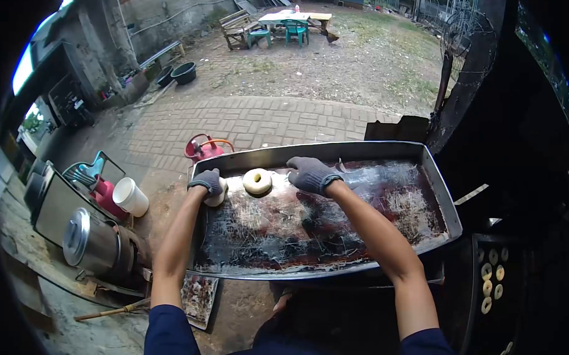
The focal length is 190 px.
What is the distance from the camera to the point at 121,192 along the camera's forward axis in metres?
1.378

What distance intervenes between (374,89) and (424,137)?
95.82 inches

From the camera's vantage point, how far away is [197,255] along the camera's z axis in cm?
48.1

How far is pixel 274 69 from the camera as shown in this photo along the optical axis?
3071mm

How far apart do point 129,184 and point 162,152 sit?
80.8 centimetres

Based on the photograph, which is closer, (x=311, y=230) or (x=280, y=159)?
(x=311, y=230)

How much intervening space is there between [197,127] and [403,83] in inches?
134.86

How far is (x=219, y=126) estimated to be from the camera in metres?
2.228

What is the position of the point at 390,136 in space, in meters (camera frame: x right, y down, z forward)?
(0.391, -0.155, 0.623)

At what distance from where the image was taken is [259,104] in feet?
7.993

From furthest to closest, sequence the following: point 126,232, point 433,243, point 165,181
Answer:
point 165,181 → point 126,232 → point 433,243

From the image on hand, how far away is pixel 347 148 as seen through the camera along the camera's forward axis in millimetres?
599

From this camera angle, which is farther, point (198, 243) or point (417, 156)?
point (417, 156)

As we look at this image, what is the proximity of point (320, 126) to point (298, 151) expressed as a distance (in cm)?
157.7

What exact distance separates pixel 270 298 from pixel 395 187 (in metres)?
1.172

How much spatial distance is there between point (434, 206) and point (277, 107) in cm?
219.5

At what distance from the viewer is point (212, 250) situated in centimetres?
48.7

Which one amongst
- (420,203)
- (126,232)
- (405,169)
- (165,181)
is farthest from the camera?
(165,181)

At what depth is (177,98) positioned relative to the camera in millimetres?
2932

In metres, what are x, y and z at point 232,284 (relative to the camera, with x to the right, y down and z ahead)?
(-0.402, 0.813, 1.269)

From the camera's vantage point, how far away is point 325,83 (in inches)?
104.39

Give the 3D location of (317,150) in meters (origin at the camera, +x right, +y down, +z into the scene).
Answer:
(0.107, -0.088, 0.611)

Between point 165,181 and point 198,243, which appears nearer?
point 198,243
